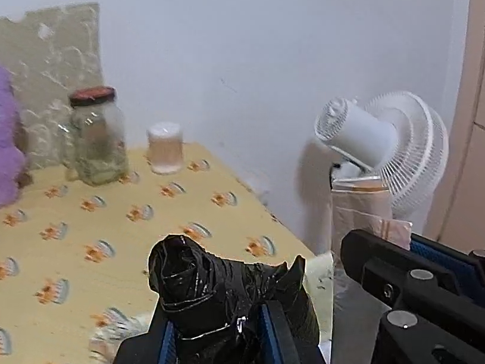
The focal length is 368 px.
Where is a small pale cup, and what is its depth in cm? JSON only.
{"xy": [166, 148], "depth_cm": 56.9}
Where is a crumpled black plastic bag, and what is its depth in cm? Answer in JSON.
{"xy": [230, 309], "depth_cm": 11.0}
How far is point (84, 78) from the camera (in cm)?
57.4
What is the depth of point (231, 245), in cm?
42.5
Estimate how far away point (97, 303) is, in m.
0.34
